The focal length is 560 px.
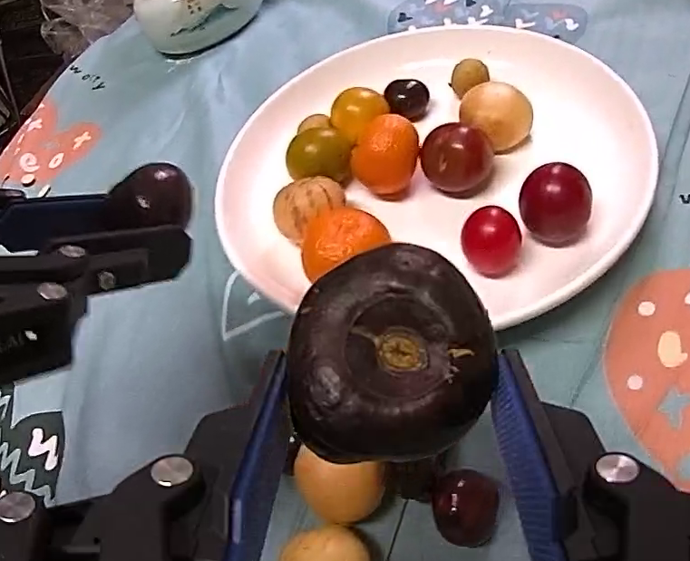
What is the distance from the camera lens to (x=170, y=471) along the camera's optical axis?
8.1cm

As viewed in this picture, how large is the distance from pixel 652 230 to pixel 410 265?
0.705ft

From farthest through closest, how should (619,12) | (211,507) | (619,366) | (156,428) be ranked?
(619,12) > (156,428) > (619,366) > (211,507)

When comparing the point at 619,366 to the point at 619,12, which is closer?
the point at 619,366

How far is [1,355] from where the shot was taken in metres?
0.10

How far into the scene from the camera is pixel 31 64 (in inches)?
57.49

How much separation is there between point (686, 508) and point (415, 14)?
17.89 inches

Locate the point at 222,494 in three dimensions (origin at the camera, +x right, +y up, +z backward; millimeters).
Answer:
(-19, -33, -81)

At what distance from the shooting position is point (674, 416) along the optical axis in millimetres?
210

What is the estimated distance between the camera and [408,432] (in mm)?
105

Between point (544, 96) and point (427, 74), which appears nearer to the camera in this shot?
point (544, 96)

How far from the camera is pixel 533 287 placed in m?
0.26

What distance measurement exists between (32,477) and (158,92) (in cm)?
35.7

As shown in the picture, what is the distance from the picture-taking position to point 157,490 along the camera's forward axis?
77mm

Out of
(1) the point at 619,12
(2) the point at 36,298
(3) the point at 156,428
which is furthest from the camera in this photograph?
(1) the point at 619,12

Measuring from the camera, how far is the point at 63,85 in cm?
52.0

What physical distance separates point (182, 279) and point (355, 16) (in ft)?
0.94

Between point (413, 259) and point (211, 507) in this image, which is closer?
point (211, 507)

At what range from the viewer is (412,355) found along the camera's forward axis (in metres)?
0.11

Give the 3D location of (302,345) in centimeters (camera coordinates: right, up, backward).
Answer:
(-0.9, -1.3, -11.4)

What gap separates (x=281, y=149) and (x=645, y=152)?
0.23m

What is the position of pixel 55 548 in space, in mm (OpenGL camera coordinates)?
(-44, -41, -70)

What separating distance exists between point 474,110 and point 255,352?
0.606ft
